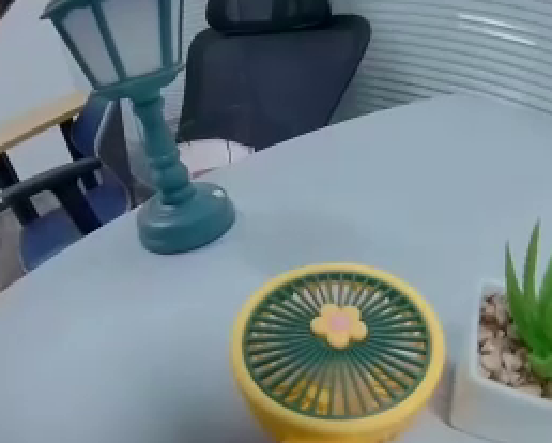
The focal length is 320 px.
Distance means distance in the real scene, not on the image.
Going straight from point [259, 352] to point [407, 281] covers 10.9cm.
Between point [54, 238] and point [416, 95], the one more in the foreground is point [416, 95].
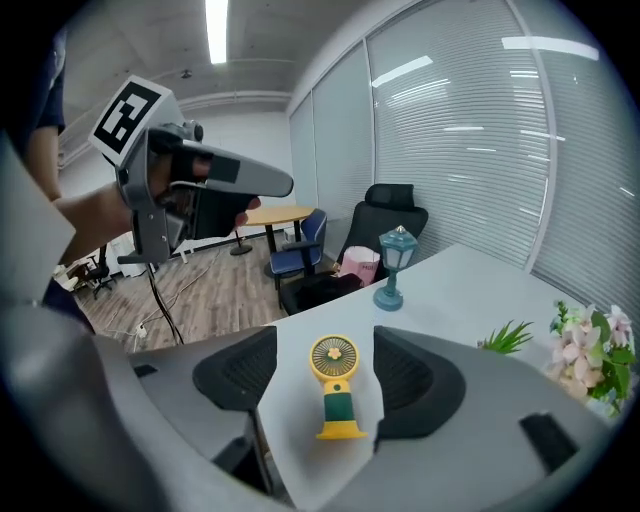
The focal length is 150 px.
Going straight from point [316, 223] to point [316, 141] covers 137.5cm.
Between point [285, 338] and point [415, 171], the one more in the foreground is point [285, 338].
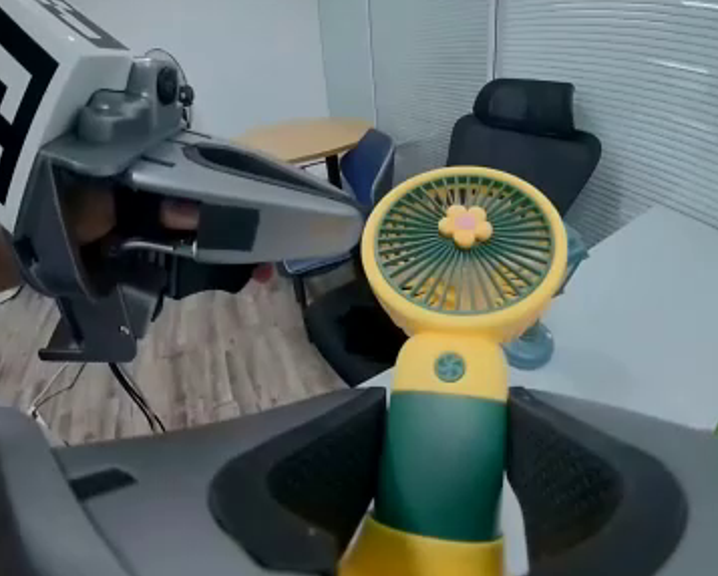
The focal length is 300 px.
Going straight from point [417, 192] to point [614, 19] covers 94.8cm.
Between point [554, 391] and point [417, 192], the one more in the foreground is point [417, 192].
